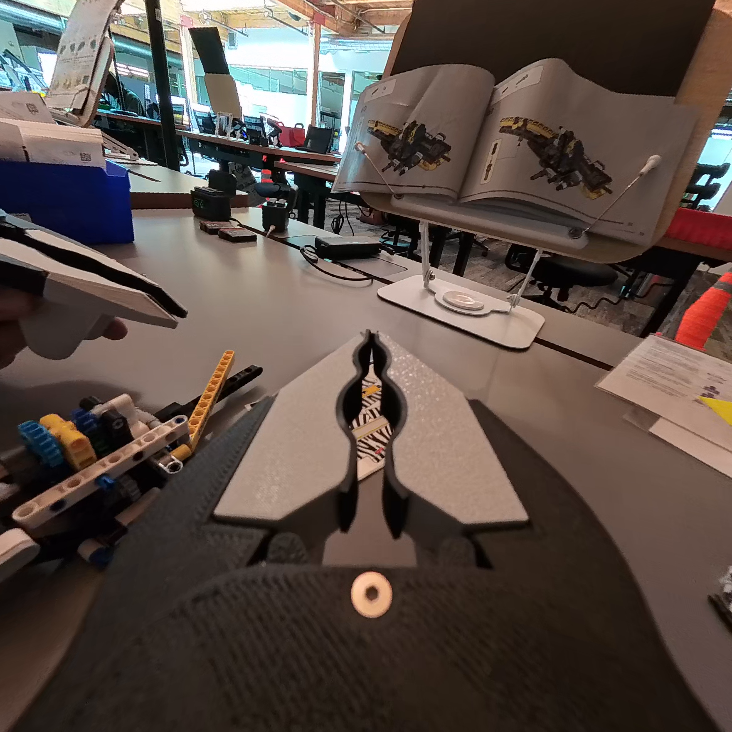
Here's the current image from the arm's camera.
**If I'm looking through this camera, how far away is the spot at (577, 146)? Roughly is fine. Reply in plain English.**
Approximately 31 centimeters.

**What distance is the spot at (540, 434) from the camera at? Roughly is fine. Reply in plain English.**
It's 28 centimeters away.

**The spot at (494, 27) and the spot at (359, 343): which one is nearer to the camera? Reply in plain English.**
The spot at (359, 343) is the nearer one.

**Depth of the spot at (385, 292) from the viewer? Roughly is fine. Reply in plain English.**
Approximately 50 centimeters.

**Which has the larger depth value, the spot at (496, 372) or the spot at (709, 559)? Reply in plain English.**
The spot at (496, 372), I'd say.

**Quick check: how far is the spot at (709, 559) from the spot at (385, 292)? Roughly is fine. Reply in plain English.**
Approximately 42 centimeters.

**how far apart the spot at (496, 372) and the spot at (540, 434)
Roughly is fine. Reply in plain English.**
I get 9 centimeters.

